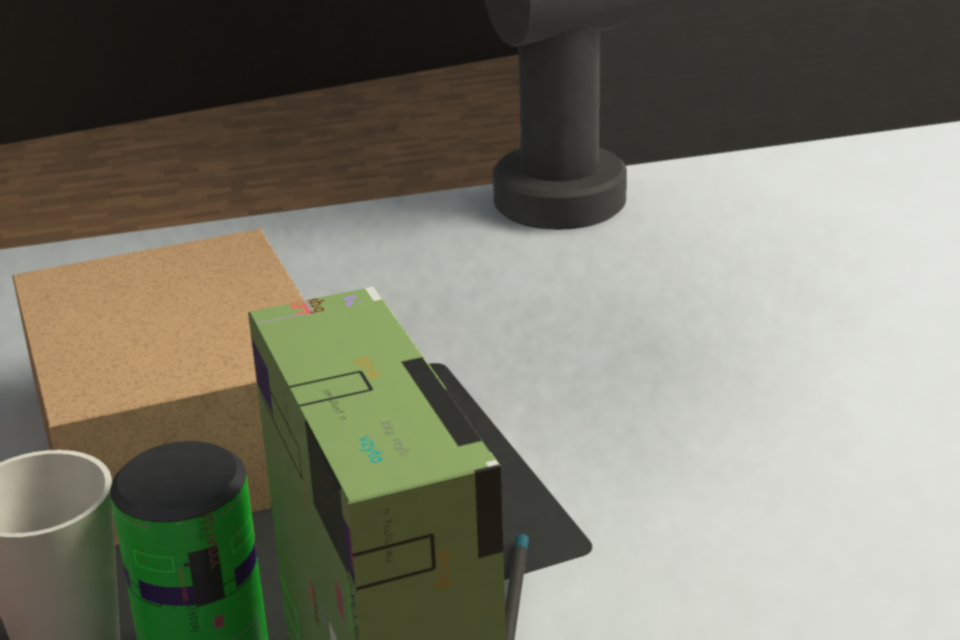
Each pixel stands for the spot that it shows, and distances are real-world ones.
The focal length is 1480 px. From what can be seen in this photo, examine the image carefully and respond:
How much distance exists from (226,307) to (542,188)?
370 millimetres

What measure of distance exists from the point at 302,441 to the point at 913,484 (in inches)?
17.75

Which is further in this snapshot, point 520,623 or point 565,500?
point 565,500

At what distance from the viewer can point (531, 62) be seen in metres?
1.200

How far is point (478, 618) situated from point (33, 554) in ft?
0.816

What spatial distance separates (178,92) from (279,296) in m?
2.329

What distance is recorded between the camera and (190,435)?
2.832 feet

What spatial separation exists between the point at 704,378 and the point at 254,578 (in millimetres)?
394

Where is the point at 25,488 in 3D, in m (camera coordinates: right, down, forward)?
(-0.239, 0.088, 0.779)

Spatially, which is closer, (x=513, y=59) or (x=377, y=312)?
(x=377, y=312)

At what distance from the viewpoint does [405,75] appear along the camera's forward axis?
132.51 inches

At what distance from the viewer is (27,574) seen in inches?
28.66

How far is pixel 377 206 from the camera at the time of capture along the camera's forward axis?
1293mm

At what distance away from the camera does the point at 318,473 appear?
23.41 inches

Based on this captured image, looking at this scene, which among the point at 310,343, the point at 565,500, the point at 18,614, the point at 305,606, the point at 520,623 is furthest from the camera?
the point at 565,500

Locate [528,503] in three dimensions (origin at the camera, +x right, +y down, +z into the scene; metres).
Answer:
(0.029, 0.112, 0.903)

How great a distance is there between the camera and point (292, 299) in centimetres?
95.1

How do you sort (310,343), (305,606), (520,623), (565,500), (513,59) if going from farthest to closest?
1. (513,59)
2. (565,500)
3. (520,623)
4. (305,606)
5. (310,343)

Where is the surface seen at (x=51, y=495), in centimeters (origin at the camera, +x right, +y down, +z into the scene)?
(-22.7, 9.3, 78.5)

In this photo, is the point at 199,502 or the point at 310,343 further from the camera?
the point at 199,502

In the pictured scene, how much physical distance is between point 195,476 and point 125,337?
0.215 meters

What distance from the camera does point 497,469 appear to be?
0.568 meters

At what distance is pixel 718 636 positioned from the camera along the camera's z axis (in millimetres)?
793
